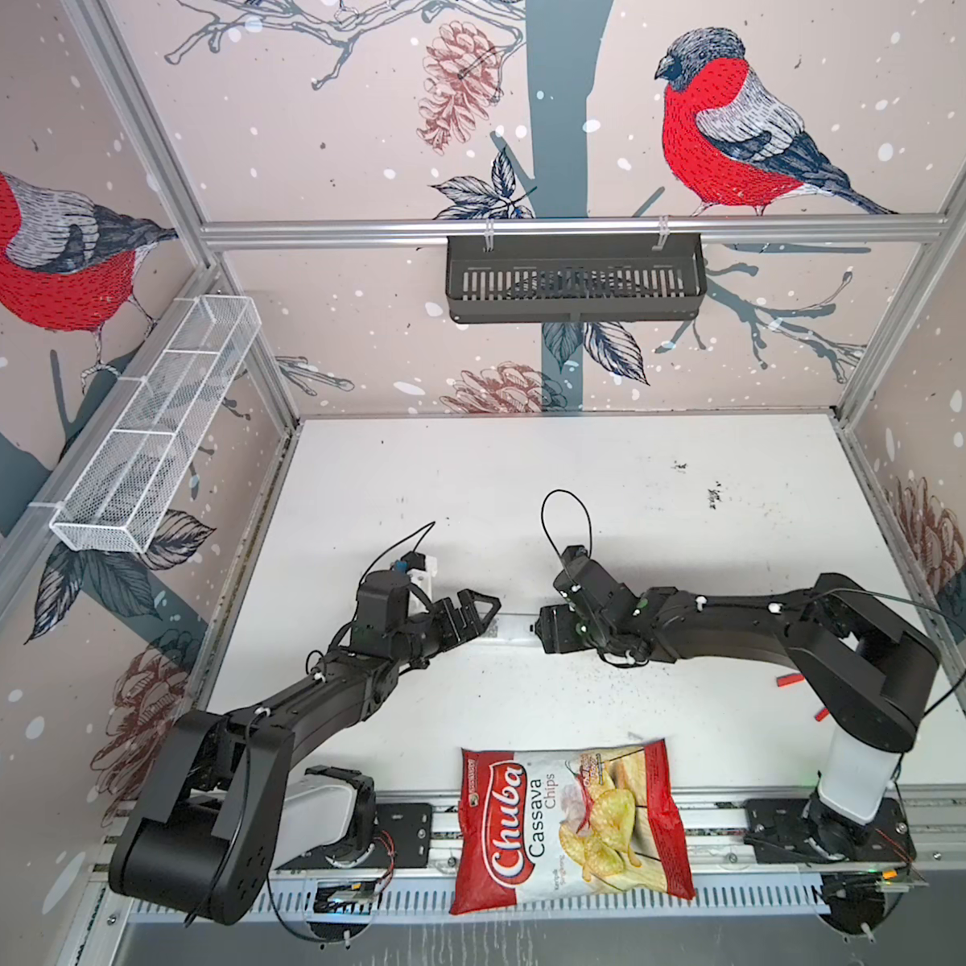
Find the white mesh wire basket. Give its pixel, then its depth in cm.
(117, 501), 72.0 cm
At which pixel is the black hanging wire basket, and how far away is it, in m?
(490, 283), 0.970 m
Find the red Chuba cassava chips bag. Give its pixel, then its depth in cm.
(543, 824), 71.3 cm
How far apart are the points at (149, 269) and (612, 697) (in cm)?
94.6
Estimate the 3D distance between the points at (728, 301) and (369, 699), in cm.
90.7
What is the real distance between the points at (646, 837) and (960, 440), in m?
0.76
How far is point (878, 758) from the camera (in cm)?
53.7
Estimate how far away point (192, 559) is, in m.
0.97
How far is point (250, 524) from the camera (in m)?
1.15
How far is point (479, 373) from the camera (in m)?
1.24
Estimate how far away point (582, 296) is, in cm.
108.6
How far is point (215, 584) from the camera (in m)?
1.03
